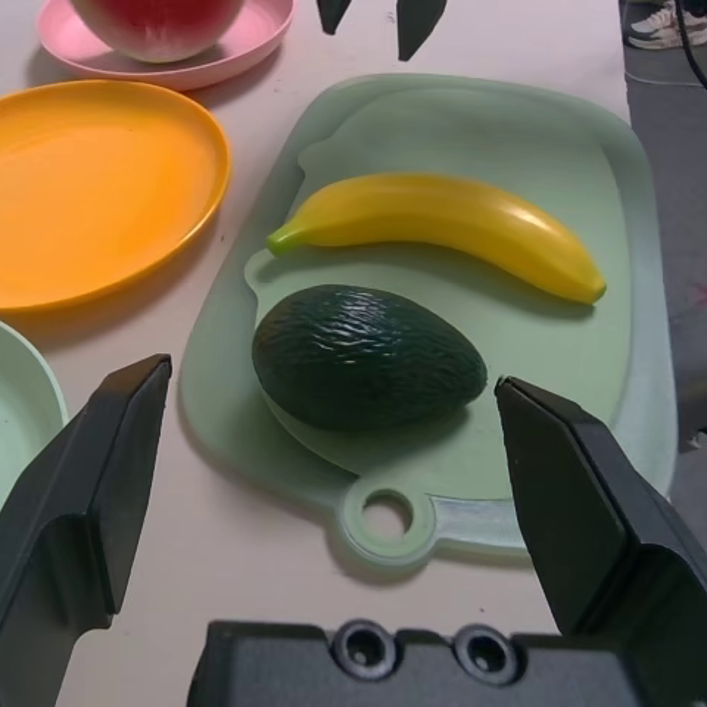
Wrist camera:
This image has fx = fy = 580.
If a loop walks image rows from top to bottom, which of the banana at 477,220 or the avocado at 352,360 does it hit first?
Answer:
the banana
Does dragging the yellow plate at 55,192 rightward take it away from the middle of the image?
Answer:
no
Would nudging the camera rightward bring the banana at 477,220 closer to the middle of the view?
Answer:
yes
